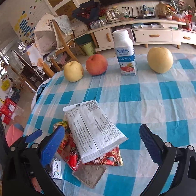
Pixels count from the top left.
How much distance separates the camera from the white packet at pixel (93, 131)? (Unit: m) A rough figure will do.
Approx. 0.17 metres
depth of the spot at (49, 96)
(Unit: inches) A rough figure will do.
Approx. 15 inches
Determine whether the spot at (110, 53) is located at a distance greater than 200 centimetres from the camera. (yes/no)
No
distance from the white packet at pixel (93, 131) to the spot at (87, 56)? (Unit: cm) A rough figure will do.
Approx. 162 centimetres
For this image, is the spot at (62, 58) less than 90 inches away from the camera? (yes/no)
Yes
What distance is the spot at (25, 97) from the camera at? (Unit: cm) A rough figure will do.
Approx. 200 centimetres
